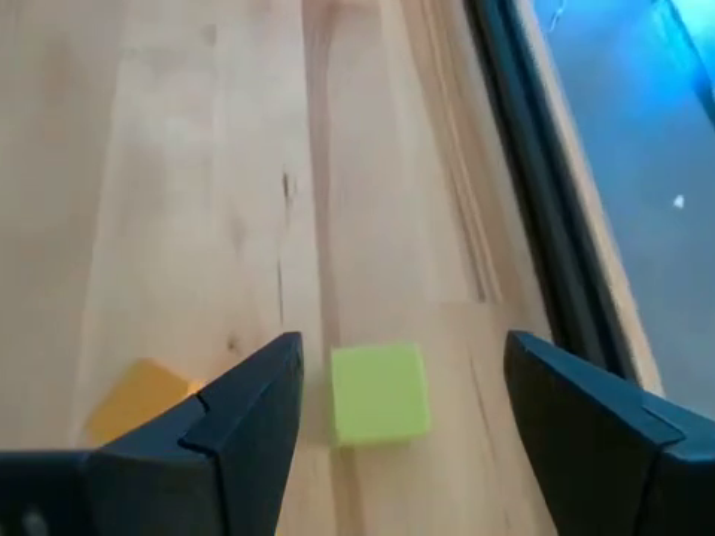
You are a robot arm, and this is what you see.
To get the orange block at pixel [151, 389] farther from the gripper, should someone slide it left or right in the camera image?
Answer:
Left
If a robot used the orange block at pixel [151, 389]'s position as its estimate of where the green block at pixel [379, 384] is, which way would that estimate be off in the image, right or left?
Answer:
Left
